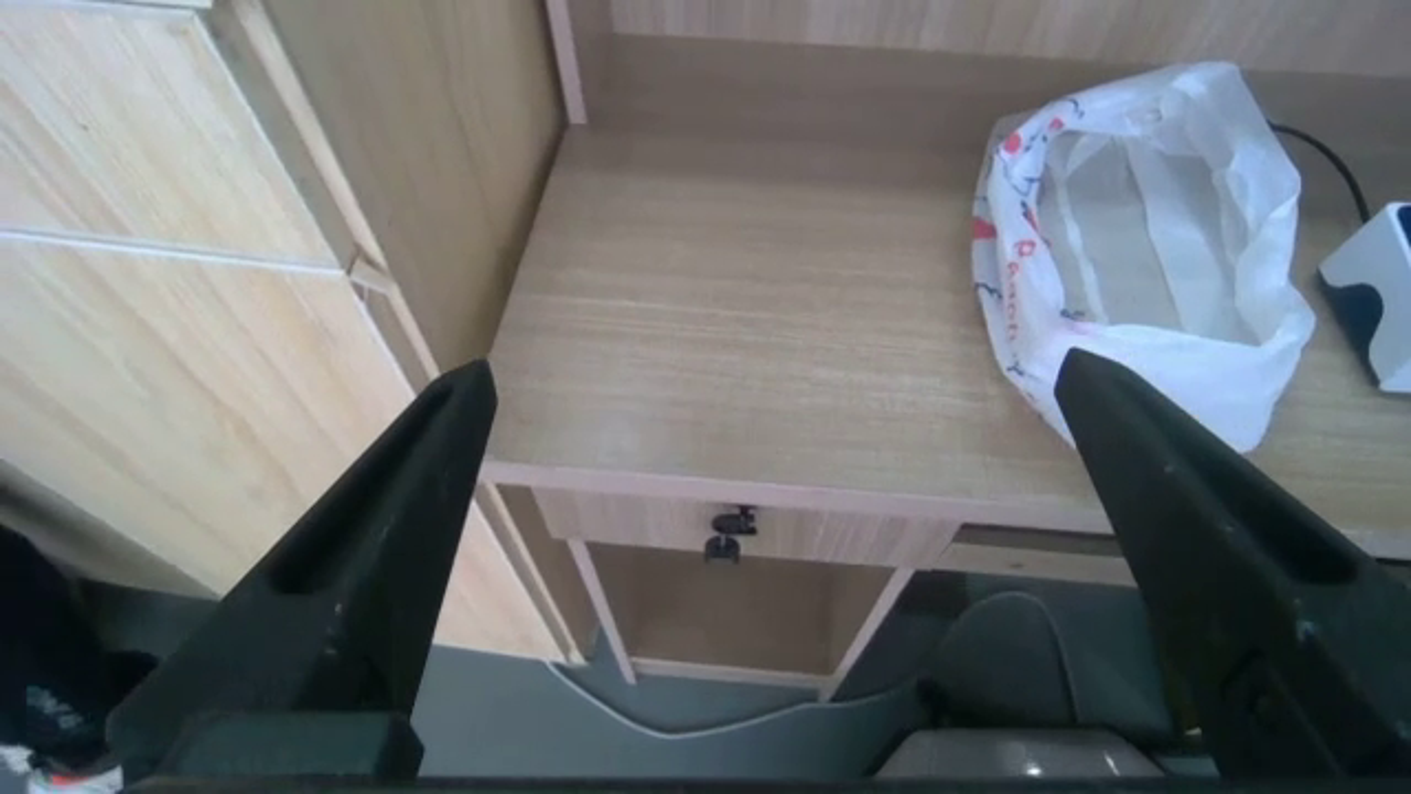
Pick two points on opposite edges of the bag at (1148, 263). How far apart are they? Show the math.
Actual span ≈ 22.5 cm
Endpoints: (975, 280), (1294, 250)
Span in pixels = √((1294 − 975)² + (280 − 250)²) = 320 px
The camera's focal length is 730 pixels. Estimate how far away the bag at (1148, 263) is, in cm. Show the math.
Depth = focal length × actual span / span in pixels = 730 × 22.5 / 320 = 51.3 cm
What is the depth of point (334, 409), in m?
0.483
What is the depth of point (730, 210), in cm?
55.9
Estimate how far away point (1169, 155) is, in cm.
57.9
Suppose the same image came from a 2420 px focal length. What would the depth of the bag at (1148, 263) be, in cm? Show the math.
Depth = focal length × actual span / span in pixels = 2420 × 22.5 / 320 = 170.2 cm
